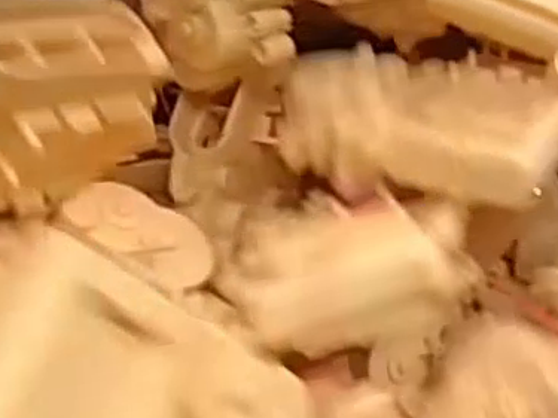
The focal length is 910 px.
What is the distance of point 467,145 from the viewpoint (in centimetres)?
27.2

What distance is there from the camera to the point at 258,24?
0.29m

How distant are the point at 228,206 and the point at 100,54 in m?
0.09

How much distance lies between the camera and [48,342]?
206mm

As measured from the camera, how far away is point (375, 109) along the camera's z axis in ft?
0.95

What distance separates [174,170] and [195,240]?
0.095 ft

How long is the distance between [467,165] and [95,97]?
105mm

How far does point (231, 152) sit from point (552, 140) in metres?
0.11

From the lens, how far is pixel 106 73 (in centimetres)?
25.5

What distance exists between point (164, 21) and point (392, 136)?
3.19 inches

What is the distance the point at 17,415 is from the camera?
0.20m

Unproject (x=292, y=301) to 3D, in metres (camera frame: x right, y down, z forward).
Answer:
(0.005, 0.024, 0.249)

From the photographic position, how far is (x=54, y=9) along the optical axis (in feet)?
0.83

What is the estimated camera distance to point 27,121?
0.24 meters

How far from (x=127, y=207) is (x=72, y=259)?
87 mm

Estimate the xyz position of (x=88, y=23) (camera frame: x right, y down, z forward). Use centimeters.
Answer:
(-4.8, -4.9, 25.6)

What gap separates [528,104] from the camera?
28.4 centimetres

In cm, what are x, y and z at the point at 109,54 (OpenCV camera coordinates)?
(-4.2, -4.1, 25.7)
